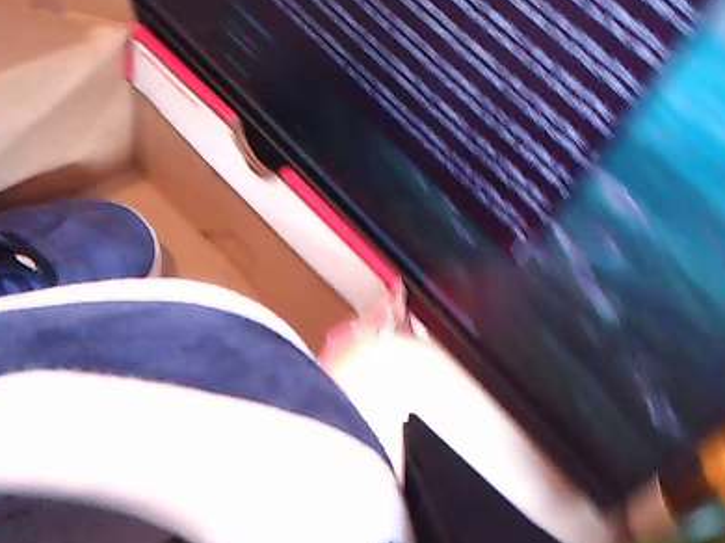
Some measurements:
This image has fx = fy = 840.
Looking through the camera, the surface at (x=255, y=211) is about 0.454 m away.
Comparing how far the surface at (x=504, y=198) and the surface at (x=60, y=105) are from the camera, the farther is the surface at (x=60, y=105).
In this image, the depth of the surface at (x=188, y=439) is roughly 0.086 m.
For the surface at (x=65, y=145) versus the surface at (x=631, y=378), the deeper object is the surface at (x=65, y=145).
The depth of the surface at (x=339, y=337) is 0.434 m.
